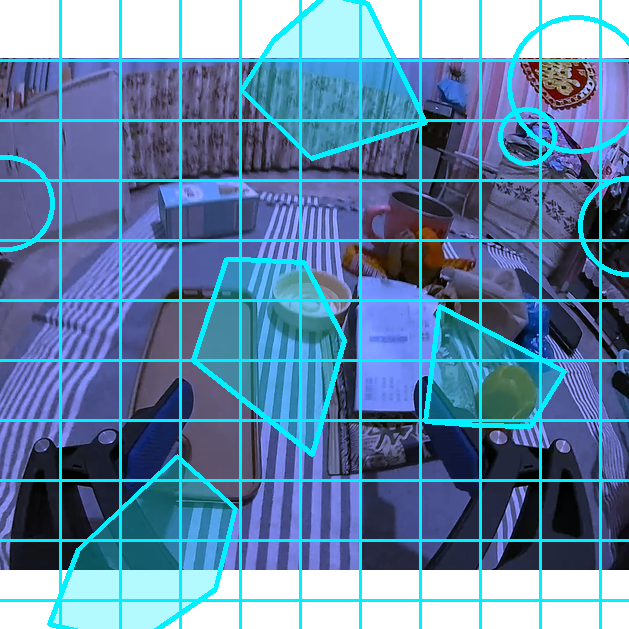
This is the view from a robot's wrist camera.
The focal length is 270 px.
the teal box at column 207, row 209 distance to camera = 25.4 centimeters
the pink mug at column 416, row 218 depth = 24.9 centimeters
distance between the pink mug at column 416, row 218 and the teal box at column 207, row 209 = 21.6 centimeters
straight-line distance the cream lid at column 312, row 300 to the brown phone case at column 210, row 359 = 9.1 centimeters
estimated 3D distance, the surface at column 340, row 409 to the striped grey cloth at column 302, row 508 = 6.3 centimeters
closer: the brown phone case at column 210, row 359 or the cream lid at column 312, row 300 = the brown phone case
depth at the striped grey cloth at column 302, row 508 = 11.1 centimeters
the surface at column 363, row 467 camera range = 12.8 centimeters
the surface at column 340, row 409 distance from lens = 15.2 centimeters
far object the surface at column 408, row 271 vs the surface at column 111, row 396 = the surface at column 408, row 271
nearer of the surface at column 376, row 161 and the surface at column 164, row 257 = the surface at column 164, row 257
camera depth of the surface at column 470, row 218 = 217.3 centimeters
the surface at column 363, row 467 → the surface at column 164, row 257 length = 24.8 centimeters
